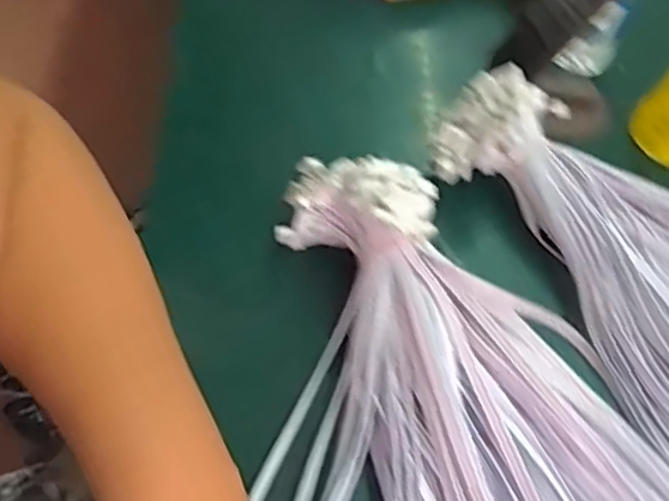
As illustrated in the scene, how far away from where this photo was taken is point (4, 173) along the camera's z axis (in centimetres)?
28.1

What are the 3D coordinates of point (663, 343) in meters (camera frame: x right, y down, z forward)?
(0.200, 0.055, 0.419)

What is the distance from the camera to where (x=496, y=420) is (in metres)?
0.378

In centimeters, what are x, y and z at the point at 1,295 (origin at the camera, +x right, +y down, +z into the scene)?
(-13.3, 1.7, 27.7)

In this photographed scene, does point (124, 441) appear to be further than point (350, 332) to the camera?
No

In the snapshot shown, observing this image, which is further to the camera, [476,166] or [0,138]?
[476,166]

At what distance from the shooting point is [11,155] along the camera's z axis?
0.929 feet

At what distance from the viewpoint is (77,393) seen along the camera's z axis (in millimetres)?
280

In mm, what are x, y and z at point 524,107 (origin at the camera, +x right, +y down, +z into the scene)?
(123, -94, 435)

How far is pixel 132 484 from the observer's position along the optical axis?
0.271 metres

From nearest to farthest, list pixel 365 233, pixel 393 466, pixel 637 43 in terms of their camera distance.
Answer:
pixel 393 466 < pixel 365 233 < pixel 637 43

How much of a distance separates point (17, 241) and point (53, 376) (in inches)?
2.22

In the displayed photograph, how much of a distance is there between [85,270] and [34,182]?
42mm

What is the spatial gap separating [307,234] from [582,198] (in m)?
0.178

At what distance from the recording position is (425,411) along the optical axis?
1.229ft

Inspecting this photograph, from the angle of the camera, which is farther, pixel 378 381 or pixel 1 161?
pixel 378 381

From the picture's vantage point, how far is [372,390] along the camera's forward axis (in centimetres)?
37.3

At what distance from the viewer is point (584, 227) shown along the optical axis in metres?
0.438

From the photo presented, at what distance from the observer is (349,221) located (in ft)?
1.370

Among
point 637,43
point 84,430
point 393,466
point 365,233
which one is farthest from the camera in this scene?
point 637,43

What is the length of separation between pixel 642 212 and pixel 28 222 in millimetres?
391

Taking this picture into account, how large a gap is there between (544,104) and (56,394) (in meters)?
0.359

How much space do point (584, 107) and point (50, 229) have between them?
41.0 centimetres
